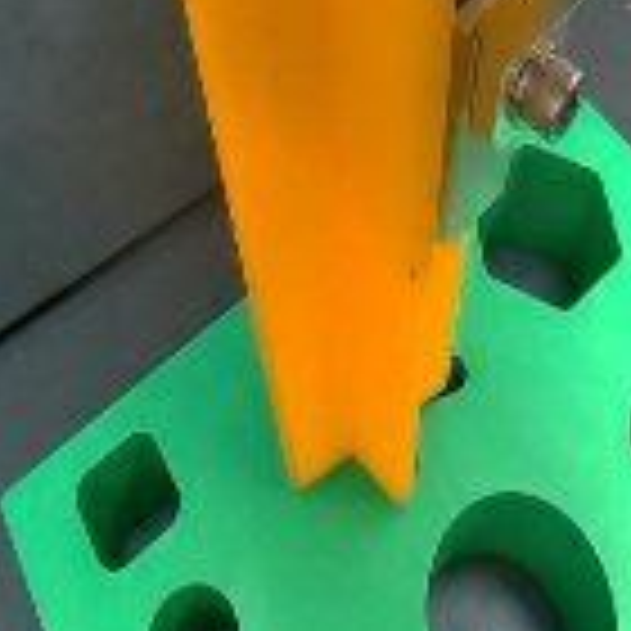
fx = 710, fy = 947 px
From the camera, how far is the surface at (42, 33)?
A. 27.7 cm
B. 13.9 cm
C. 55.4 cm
A.
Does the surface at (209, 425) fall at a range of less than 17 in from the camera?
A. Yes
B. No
A.
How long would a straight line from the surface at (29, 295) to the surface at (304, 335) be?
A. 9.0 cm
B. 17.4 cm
B.
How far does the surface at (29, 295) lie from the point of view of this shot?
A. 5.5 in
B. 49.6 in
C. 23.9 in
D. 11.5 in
D.
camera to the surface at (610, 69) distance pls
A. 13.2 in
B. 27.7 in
A.
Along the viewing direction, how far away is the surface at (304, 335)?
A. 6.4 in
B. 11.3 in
A.
